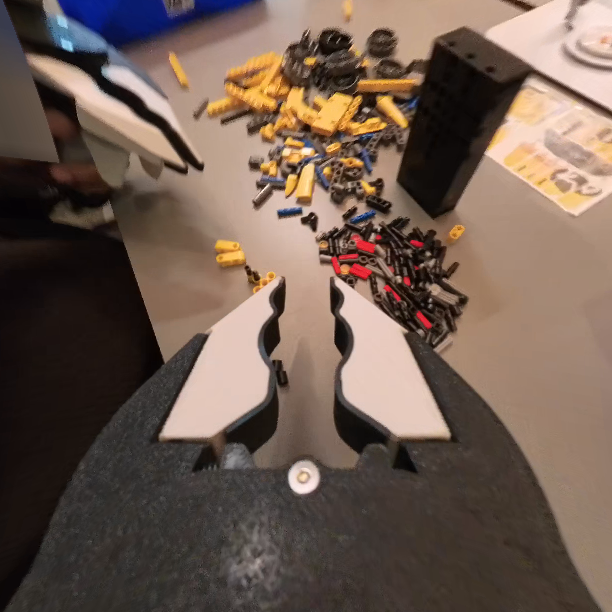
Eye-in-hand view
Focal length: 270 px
what is distance of point (611, 565) to the camera
[A] 8.7 inches
[B] 14.4 inches
[C] 23.6 inches
[D] 5.3 inches
[D]

what is distance between point (102, 416) and point (165, 138)
[A] 4.1 inches
[B] 7.5 inches
[C] 2.3 inches
[D] 13.8 inches
[B]

Point (611, 565) from point (317, 306), distance?
[A] 4.2 inches
[B] 34.0 inches
[C] 17.0 inches
[D] 8.5 inches
[D]

Tell me the distance from the viewpoint to point (319, 85).
[A] 6.7 inches
[B] 24.5 inches
[C] 12.8 inches
[D] 46.7 inches
[C]

How far does point (353, 98) sit from point (319, 85)?
[A] 1.0 inches
[B] 2.2 inches
[C] 3.1 inches
[D] 1.5 inches
[B]

Estimate depth: point (74, 516).
[A] 2.0 inches
[B] 12.2 inches
[C] 3.6 inches
[D] 6.7 inches
[A]

